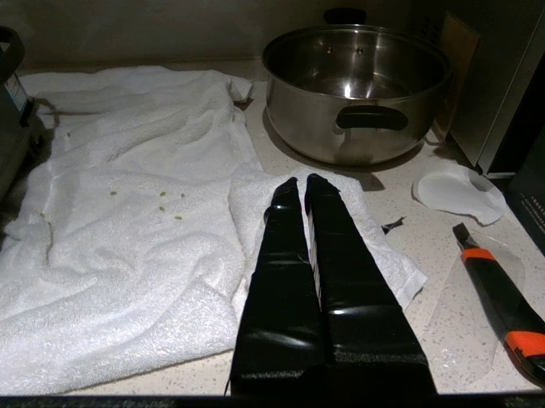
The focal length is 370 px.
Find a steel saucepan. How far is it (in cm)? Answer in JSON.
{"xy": [357, 85], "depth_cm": 59.8}
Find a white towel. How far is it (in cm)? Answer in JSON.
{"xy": [141, 226], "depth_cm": 42.0}
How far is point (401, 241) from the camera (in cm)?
41.4
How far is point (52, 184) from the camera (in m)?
0.460
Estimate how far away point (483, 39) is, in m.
0.442
